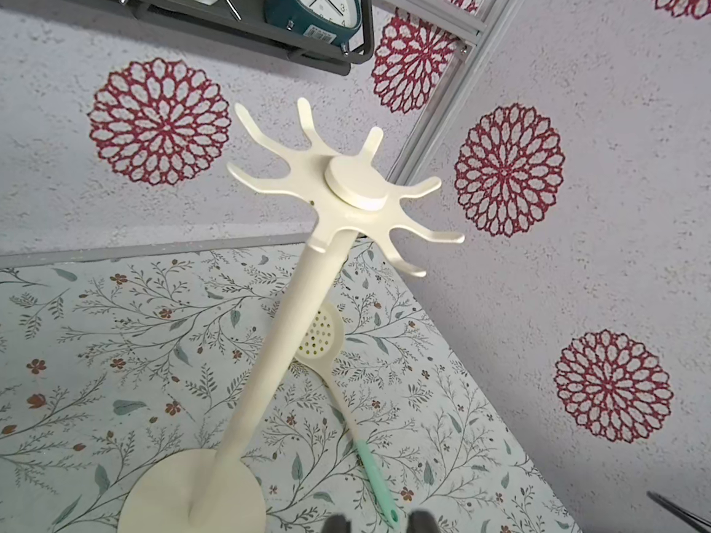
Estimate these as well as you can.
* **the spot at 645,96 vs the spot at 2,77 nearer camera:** The spot at 2,77.
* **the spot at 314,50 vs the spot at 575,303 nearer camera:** The spot at 314,50.
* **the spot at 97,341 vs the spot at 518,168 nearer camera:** The spot at 97,341.
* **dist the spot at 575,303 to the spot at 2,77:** 76.1cm.
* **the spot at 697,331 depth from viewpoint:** 51.9cm.
